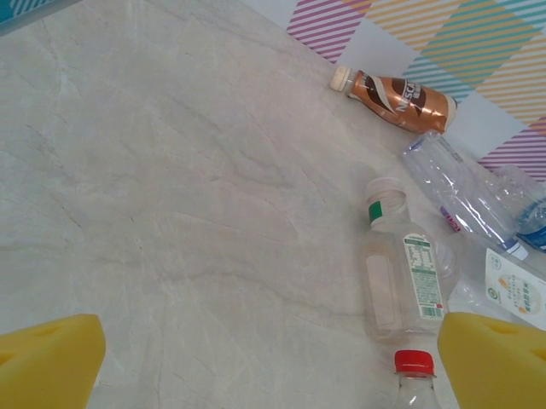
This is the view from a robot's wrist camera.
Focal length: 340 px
1. What would the camera-frame (x forward, y left, z up) coordinates of the green-and-white label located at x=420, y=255 be, in cm, if you shifted the origin to the gripper's fingertips?
(20.6, -13.5, -0.9)
